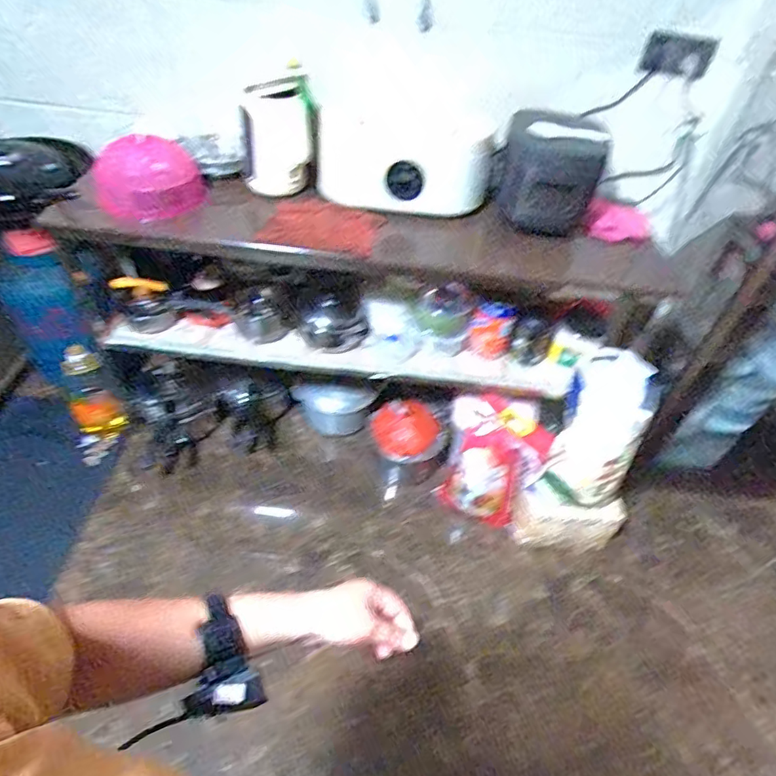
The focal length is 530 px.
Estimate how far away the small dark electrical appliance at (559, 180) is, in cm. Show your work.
Edge pixels: (565, 113), (538, 235)
Actual span ≈ 30.7 cm
Span in the image = √((565 - 538)² + (235 - 113)²) = 125 px
Distance = focal length · actual span / span in the image = 530 · 30.7 / 125 = 130.2 cm
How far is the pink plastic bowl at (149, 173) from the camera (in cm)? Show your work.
Edge pixels: (91, 178), (204, 178)
Actual span ≈ 26.2 cm
Span in the image = 204 - 91 = 113 px
Distance = focal length · actual span / span in the image = 530 · 26.2 / 113 = 122.9 cm
